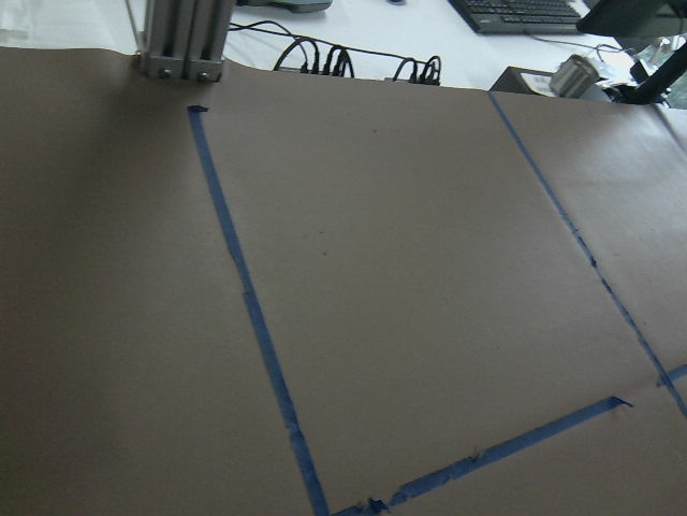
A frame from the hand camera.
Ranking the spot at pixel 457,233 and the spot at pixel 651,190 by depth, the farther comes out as the spot at pixel 651,190.
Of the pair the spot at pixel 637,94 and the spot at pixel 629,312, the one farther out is the spot at pixel 637,94.
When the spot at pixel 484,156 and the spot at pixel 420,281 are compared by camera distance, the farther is the spot at pixel 484,156.
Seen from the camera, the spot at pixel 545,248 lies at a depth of 53.4 cm.
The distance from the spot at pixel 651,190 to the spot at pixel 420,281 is 46.5 cm.
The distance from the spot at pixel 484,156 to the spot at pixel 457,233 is 13.9 cm.
